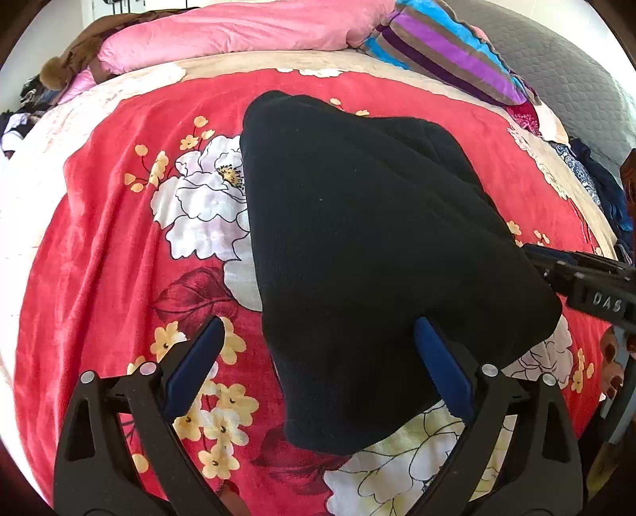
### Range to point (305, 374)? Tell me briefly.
The camera sees point (305, 374) at a depth of 9 centimeters.

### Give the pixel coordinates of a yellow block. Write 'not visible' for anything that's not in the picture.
not visible

